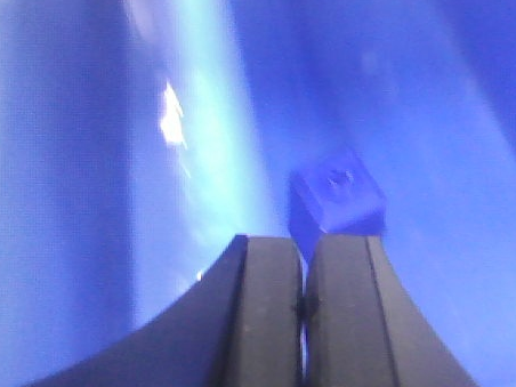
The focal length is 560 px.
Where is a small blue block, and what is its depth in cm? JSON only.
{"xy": [335, 194], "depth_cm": 32.6}
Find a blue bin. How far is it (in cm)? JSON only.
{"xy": [507, 67], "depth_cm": 43.2}
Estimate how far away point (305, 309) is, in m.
0.095
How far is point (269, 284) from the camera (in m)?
0.099
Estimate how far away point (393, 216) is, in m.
0.408
